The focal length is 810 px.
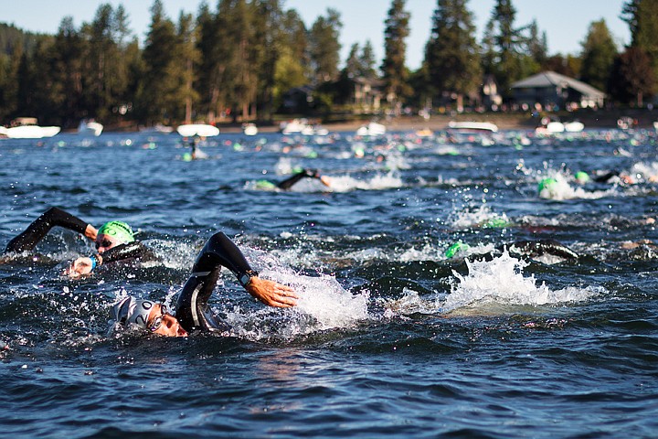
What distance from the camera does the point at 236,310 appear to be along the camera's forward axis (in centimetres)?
826

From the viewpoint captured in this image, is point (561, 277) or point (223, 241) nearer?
point (223, 241)

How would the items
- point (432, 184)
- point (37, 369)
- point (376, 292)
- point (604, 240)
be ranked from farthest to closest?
point (432, 184)
point (604, 240)
point (376, 292)
point (37, 369)

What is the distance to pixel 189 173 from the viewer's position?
28438 millimetres

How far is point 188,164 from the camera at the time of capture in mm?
34250

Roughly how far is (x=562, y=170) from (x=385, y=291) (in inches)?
832

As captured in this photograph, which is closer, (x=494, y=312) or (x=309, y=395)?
(x=309, y=395)

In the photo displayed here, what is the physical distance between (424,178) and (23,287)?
17058mm

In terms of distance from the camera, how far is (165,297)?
8.51m

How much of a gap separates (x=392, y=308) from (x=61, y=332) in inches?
126

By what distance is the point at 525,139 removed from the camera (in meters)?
55.6

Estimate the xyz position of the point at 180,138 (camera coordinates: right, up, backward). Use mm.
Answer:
(-13565, 7387, -73625)

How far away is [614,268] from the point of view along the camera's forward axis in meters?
10.3

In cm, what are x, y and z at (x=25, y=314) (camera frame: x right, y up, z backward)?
(-304, -95, -805)

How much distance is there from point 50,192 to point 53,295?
13283 millimetres

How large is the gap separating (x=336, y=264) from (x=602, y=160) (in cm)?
2648

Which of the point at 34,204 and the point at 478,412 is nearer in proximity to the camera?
the point at 478,412

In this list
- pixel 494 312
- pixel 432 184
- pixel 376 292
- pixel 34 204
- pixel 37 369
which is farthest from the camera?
pixel 432 184

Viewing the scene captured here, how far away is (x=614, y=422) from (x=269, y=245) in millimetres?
7841

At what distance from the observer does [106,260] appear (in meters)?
9.73

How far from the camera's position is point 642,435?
4.80 m

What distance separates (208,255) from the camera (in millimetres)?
6426

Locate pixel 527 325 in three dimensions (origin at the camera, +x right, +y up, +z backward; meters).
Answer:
(1.83, -0.97, -7.41)
